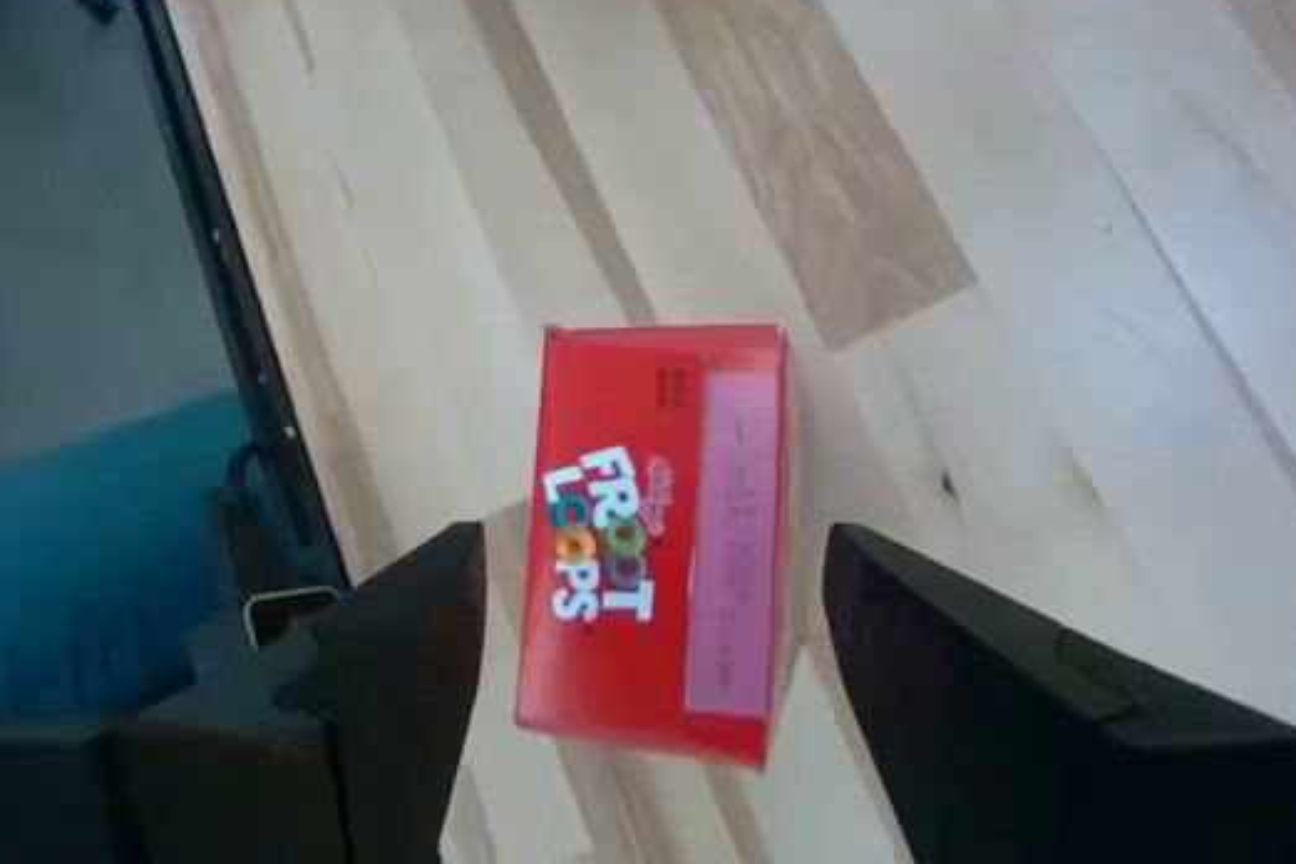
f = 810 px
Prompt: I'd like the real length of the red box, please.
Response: close to 0.069 meters

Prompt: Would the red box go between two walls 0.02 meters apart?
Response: Nope.

